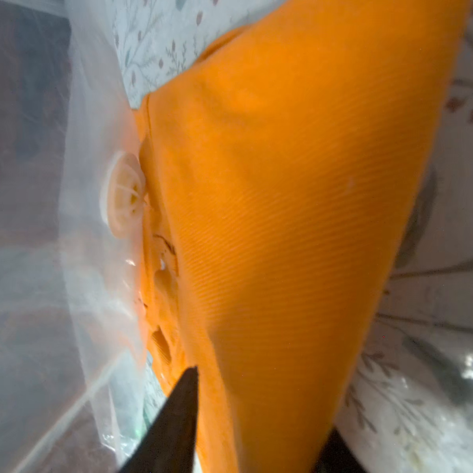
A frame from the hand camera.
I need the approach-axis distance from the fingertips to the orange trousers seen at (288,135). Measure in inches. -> 1.1 inches
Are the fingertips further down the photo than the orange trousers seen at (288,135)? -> yes
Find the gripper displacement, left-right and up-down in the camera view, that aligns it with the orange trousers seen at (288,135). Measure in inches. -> right by 0.5 inches, up by 3.0 inches
